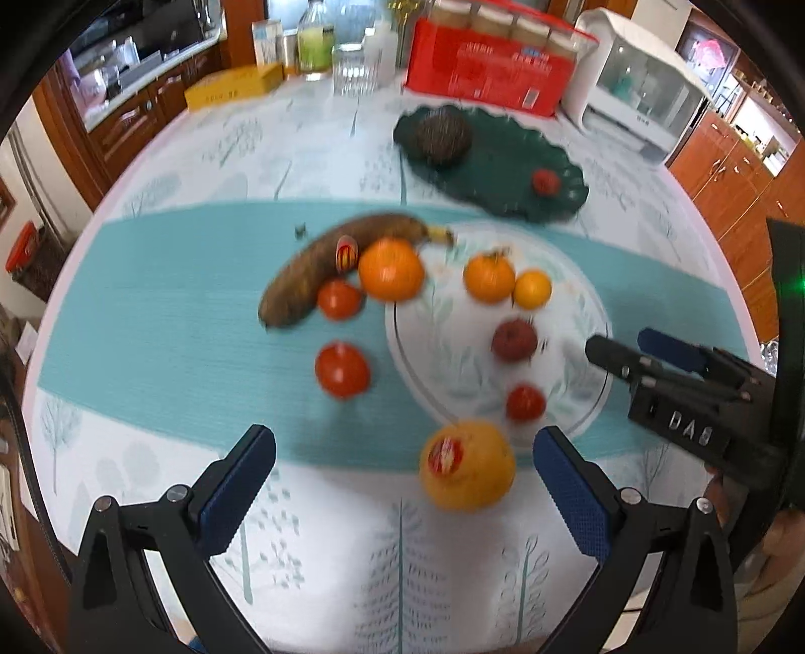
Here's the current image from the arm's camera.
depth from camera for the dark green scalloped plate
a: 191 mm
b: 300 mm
b
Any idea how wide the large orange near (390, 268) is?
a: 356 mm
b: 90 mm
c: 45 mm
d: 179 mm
c
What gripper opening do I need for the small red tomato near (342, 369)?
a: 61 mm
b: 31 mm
b
